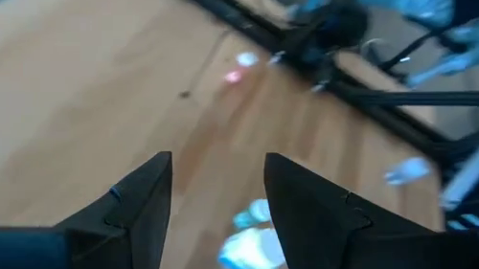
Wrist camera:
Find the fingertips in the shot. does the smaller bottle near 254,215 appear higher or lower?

lower

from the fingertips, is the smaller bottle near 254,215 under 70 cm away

yes

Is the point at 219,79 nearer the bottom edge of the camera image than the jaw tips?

no

